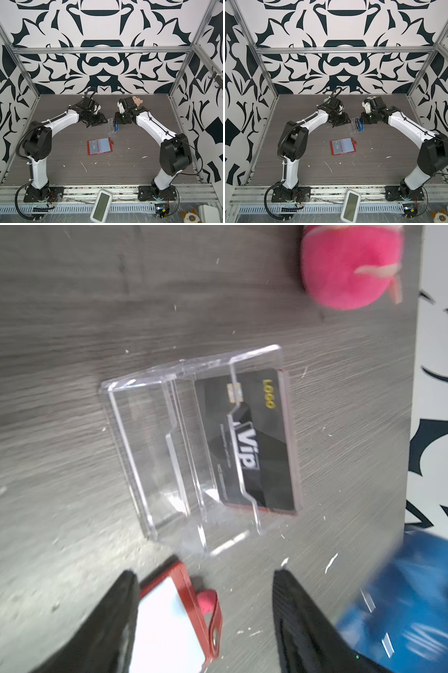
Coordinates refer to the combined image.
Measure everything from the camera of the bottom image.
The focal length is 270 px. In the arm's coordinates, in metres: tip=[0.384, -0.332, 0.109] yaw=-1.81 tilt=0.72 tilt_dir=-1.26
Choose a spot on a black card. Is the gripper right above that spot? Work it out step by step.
Black card: at (250, 443)
Where the gripper would land: (108, 509)
Offset right in the image ≈ 0.068 m
Offset up in the image ≈ 0.039 m
Image right, in the arm's axes = (cos(yaw), sin(yaw)) = (cos(-1.81), sin(-1.81)) = (-0.237, -0.972)
Image up, in the arm's axes = (-sin(yaw), cos(yaw)) = (0.972, -0.237)
Move = offset right · image right + offset up · image up = 0.068 · (-0.237, -0.972) + 0.039 · (0.972, -0.237) = (0.022, -0.075) m
Target = tip + move = (0.384, -0.332) + (0.022, -0.075) = (0.406, -0.407) m
Distance to move = √(0.022² + (-0.075)²) = 0.078 m
Lined up (within 0.02 m)? 0.078 ≥ 0.02, so no
